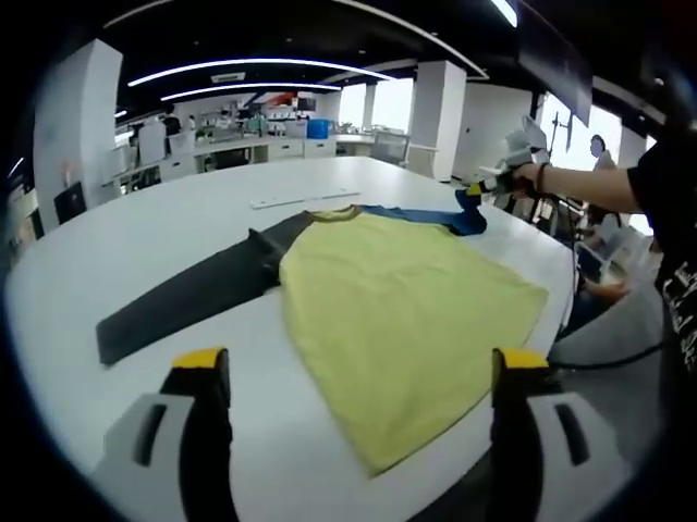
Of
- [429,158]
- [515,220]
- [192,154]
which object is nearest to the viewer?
[515,220]

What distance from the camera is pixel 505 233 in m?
0.511

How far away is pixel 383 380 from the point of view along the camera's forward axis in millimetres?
183

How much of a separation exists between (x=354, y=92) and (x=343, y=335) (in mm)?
7635

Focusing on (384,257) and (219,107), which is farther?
(219,107)

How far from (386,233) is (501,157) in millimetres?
5031

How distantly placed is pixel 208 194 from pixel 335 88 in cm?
753.4

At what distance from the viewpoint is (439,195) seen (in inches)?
28.34

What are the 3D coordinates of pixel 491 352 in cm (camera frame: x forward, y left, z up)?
(20.9, -14.9, -10.7)

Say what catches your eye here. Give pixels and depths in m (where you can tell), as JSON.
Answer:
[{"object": "yellow shirt", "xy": [403, 315], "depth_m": 0.254}, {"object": "thin pale strip", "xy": [300, 198], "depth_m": 0.562}, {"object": "cable", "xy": [610, 364]}, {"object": "white table", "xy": [131, 228]}]

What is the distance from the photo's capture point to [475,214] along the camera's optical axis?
1.627 feet

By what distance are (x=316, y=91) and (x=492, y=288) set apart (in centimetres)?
792.9

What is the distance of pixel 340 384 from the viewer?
17.7 centimetres

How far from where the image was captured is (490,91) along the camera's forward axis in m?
3.467

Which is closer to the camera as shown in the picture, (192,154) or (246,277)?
(246,277)

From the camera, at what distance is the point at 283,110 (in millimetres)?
5163

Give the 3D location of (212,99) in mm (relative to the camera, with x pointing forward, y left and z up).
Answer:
(4369, 4103, 4451)

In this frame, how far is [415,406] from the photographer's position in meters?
0.161
